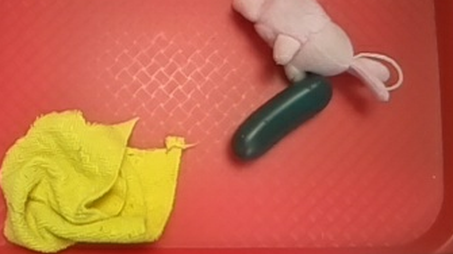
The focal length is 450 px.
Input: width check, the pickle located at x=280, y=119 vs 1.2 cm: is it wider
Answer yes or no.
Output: Yes.
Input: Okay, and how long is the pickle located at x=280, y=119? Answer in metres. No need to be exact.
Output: 0.07 m.
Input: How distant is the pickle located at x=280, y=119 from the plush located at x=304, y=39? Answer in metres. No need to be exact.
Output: 0.05 m.
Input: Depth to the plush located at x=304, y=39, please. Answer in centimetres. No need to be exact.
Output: 26 cm.
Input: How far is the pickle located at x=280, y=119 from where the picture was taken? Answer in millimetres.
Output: 266 mm.
